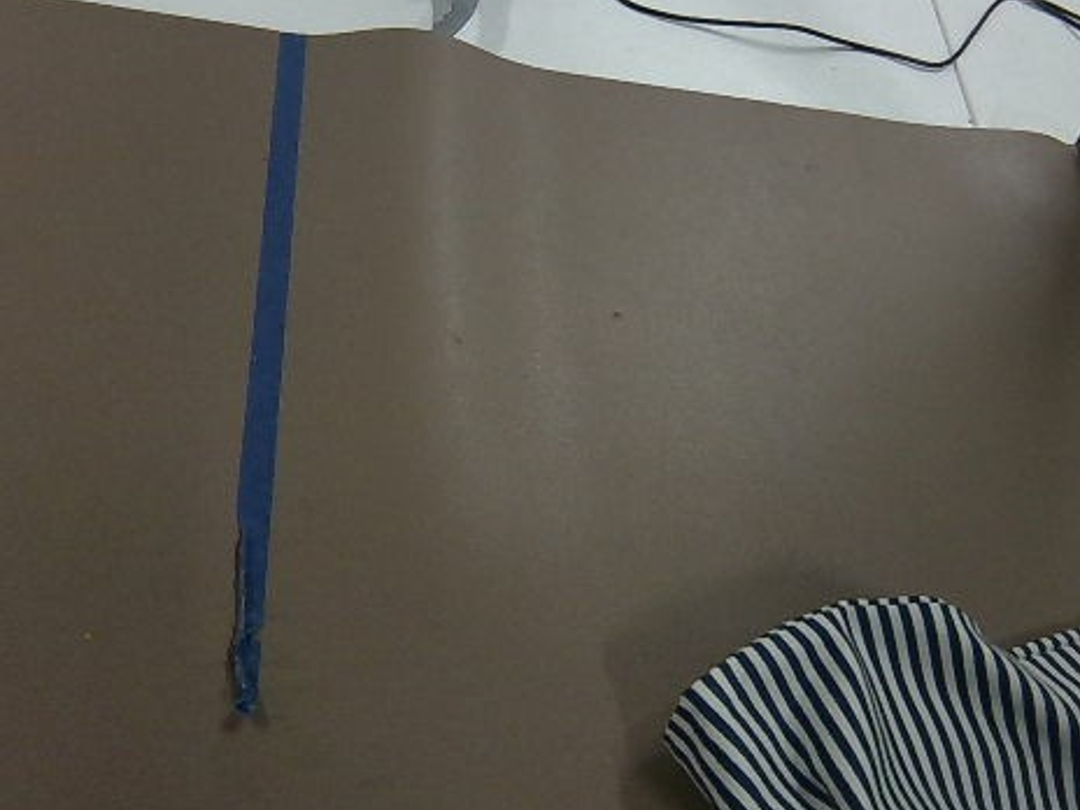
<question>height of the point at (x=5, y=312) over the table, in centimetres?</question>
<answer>approx. 0.0 cm</answer>
